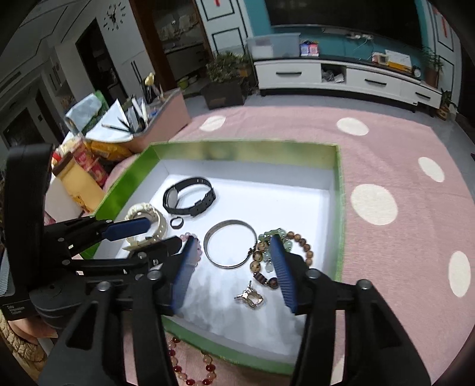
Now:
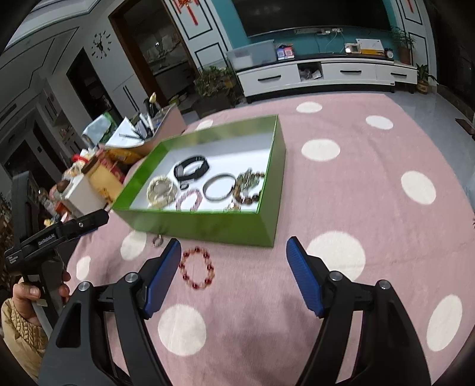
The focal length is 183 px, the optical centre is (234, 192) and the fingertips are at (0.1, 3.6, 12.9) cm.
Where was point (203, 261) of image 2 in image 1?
[200, 357]
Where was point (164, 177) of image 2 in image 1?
[149, 206]
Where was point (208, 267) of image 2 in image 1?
[208, 367]
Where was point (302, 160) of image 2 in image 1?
[353, 219]
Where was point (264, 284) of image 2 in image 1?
out of view
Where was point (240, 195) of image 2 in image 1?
[263, 271]
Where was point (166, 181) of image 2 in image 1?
[151, 212]
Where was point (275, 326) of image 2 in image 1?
out of view
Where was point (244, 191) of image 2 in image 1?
[269, 267]
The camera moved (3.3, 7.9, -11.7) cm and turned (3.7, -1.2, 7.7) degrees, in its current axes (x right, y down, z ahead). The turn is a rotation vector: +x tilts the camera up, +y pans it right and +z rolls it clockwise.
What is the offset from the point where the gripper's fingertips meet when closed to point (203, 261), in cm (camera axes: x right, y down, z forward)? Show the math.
Same point in image 1: (200, 357)
Lens distortion: too large to triangulate
Depth ≈ 22.9 cm
Right of the camera ≈ -4.2 cm
Down from the camera ≈ 9.1 cm
Offset = (right, down, depth) − fingertips = (-4.2, 9.1, 22.9) − (0.1, 3.6, 12.9) = (-4.3, 5.5, 10.0) cm
If I closed now, would that point be between the fingertips? no
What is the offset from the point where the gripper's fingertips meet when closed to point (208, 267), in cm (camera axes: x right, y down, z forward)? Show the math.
Same point in image 1: (208, 367)
Lens distortion: too large to triangulate
Depth ≈ 21.7 cm
Right of the camera ≈ -3.3 cm
Down from the camera ≈ 9.4 cm
Offset = (right, down, depth) − fingertips = (-3.3, 9.4, 21.7) − (0.1, 3.6, 12.9) = (-3.4, 5.8, 8.8) cm
If I closed now, would that point be between the fingertips? no
